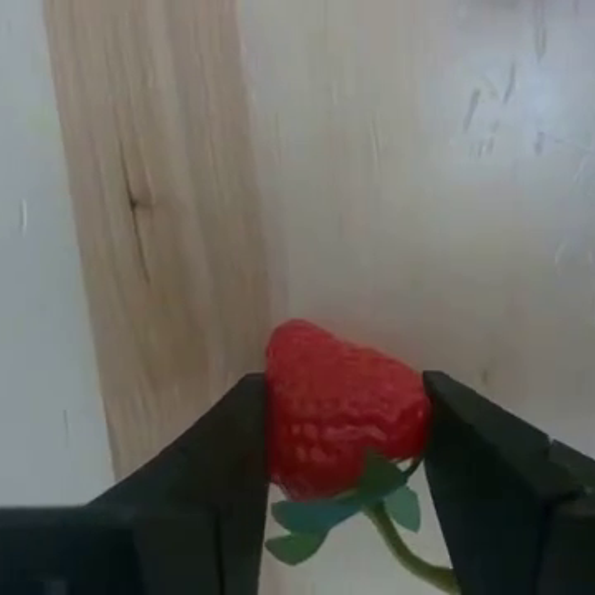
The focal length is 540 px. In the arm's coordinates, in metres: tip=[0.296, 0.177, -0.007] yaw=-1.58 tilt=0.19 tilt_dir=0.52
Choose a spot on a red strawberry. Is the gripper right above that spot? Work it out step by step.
Red strawberry: at (341, 415)
Where the gripper would land: (345, 391)
Offset right in the image: about -0.001 m
Offset up in the image: about 0.004 m
Image right, in the arm's axes = (cos(yaw), sin(yaw)) = (cos(-1.58), sin(-1.58)) = (-0.009, -1.000)
Image up, in the arm's axes = (-sin(yaw), cos(yaw)) = (1.000, -0.009)
Move = offset right * image right + offset up * image up = -0.001 * (-0.009, -1.000) + 0.004 * (1.000, -0.009) = (0.004, 0.001) m
Target = tip + move = (0.296, 0.177) + (0.004, 0.001) = (0.300, 0.178) m
Length of the move = sqrt(0.004^2 + 0.001^2) = 0.004 m
Lined up (within 0.02 m)? 0.004 < 0.02, so yes
